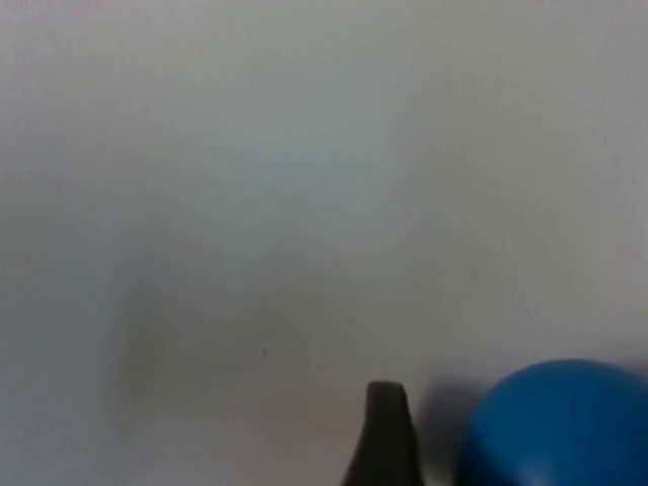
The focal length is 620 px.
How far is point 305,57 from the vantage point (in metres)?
0.127

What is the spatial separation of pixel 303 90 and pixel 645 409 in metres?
0.086

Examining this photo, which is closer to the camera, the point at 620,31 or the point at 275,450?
the point at 620,31

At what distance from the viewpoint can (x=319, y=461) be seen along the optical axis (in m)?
0.140

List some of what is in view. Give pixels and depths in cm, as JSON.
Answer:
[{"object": "ball", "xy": [567, 426], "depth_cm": 9.6}]

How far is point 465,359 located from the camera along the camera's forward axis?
13.3 centimetres

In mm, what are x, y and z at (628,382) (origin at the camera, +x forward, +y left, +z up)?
(100, -49, -20)

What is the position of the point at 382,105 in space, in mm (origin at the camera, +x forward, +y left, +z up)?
(127, -12, 32)

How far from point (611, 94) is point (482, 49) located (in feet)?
0.087

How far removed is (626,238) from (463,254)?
0.105 feet

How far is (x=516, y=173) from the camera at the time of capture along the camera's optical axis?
126 mm

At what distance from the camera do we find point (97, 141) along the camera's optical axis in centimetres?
13.5

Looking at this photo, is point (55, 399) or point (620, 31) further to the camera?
point (55, 399)

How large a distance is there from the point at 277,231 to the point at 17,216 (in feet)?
0.193

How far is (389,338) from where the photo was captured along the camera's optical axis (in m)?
0.134

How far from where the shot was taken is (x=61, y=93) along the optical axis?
13.4 centimetres

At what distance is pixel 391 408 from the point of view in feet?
0.343
